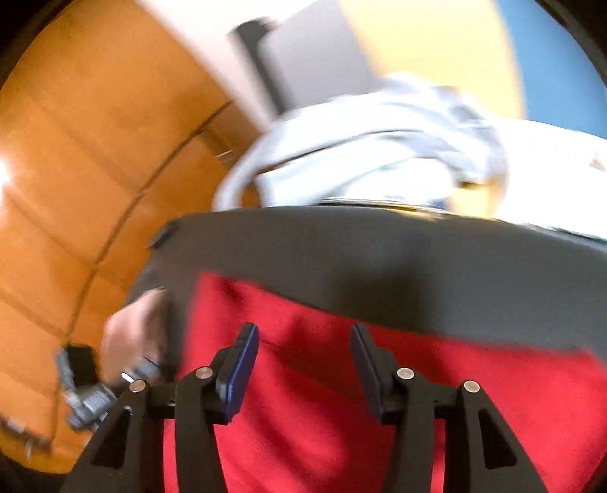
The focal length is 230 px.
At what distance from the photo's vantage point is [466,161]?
0.363m

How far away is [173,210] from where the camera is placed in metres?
0.923

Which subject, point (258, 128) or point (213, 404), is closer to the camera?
point (213, 404)

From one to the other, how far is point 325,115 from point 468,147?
0.371 metres

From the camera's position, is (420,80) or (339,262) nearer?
(339,262)

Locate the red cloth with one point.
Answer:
(304, 398)

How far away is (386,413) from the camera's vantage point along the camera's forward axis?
2.40 inches

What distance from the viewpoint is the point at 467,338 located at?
147 mm

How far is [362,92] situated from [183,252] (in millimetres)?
681

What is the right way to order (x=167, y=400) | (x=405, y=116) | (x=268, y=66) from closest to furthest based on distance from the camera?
(x=167, y=400) < (x=405, y=116) < (x=268, y=66)

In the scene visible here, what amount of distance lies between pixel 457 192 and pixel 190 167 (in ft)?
3.474

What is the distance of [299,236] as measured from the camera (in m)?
0.315

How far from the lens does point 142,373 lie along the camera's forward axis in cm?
21.1

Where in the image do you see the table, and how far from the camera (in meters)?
[379, 247], 0.237 meters

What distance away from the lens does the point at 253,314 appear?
8.70 inches

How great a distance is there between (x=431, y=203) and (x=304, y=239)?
11.20 inches

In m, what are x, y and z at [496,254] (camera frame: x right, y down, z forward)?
(0.178, -0.011, 0.161)

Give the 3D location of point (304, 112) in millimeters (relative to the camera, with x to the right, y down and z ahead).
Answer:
(6, -472, 606)

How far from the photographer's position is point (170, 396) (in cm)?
6.5
